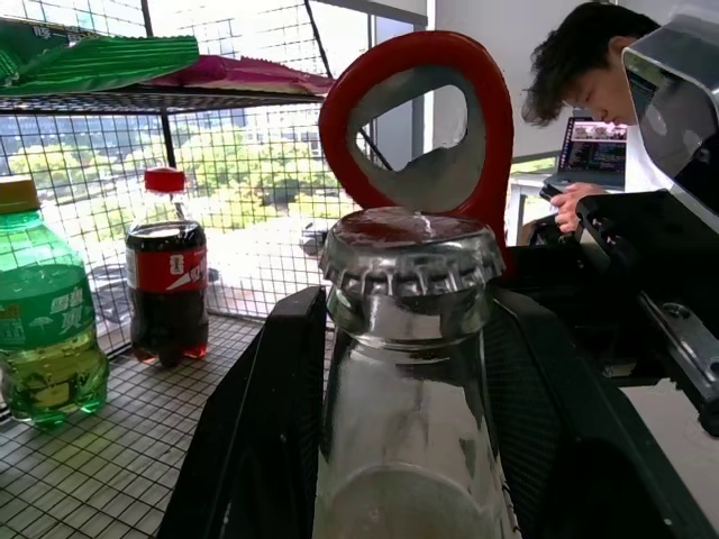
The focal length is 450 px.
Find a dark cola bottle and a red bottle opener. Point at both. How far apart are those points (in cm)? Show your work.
Dark cola bottle: pixel (165, 241), depth ≈ 33.6 cm
Red bottle opener: pixel (428, 58), depth ≈ 8.6 cm
Gap across the image ≈ 16.0 cm
Depth gap = 33.6 - 8.6 = 25.0 cm
Distance = √(gap across the image² + depth gap²) = √(16.0² + 25.0²) = 29.7 cm
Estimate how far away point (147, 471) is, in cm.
25.4
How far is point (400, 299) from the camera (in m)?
0.072
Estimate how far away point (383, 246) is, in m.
0.073
